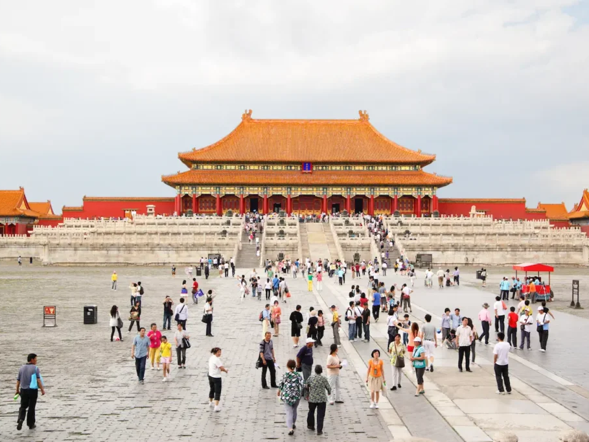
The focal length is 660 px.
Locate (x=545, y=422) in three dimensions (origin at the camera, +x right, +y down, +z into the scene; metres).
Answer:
(4.10, 3.28, 10.73)

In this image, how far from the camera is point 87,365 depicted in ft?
50.4

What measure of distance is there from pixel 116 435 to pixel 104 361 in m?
5.75

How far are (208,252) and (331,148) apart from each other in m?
32.1

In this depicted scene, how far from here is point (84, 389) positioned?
13.1m

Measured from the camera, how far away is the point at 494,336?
1950cm

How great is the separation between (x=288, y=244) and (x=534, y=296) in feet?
80.6

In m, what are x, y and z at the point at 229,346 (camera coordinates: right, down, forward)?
(-1.76, 3.40, 17.93)

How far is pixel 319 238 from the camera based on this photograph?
5157cm

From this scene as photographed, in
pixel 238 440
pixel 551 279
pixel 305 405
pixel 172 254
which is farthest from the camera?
pixel 172 254

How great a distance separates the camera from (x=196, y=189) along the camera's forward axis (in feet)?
242

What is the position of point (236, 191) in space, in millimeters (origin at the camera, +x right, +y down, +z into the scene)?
(-6423, -3285, 73702)

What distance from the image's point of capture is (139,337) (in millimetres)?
13928

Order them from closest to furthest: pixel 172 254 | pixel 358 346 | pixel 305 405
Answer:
pixel 305 405 < pixel 358 346 < pixel 172 254

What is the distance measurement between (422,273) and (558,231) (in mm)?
17959

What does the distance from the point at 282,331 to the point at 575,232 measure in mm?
42218

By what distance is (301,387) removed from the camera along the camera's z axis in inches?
429

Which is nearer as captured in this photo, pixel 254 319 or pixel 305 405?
pixel 305 405

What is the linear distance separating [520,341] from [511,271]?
28643 mm

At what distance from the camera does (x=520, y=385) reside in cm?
1330

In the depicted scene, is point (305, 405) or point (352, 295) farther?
point (352, 295)

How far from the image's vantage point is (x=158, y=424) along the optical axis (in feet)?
35.8
